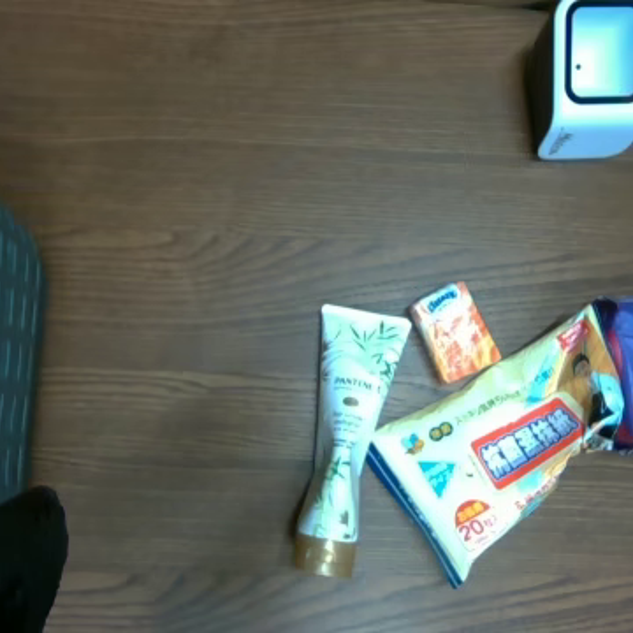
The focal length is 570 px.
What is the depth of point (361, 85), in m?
0.55
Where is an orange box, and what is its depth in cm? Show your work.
Location: (447, 317)
Edge pixels: (434, 294), (472, 371)
Apparent size = sqrt((472 - 434)^2 + (371 - 294)^2) = 86 px
True size: about 7.3 cm
Distance = focal length * true size / apparent size = 570 * 7.3 / 86 = 48.4 cm
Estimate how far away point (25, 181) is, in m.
0.50
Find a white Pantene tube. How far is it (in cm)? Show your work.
Location: (361, 334)
Edge pixels: (322, 574), (367, 313)
Apparent size = sqrt((367 - 322)^2 + (574 - 313)^2) = 265 px
True size: about 20.9 cm
Distance = focal length * true size / apparent size = 570 * 20.9 / 265 = 45.0 cm
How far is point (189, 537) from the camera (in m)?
0.46
